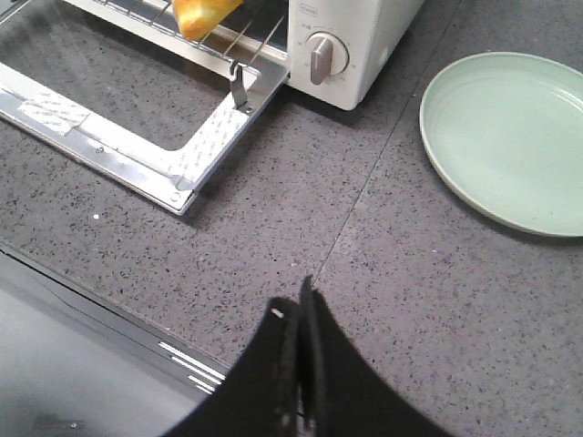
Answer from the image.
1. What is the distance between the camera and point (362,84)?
Looks like 36.7 centimeters.
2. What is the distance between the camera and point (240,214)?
Looks like 36.5 centimeters.
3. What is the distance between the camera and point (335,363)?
Looks like 8.0 centimeters.
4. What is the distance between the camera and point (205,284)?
Looks like 33.4 centimeters.
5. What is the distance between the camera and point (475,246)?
Looks like 36.2 centimeters.
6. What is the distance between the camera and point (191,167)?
Looks like 33.9 centimeters.
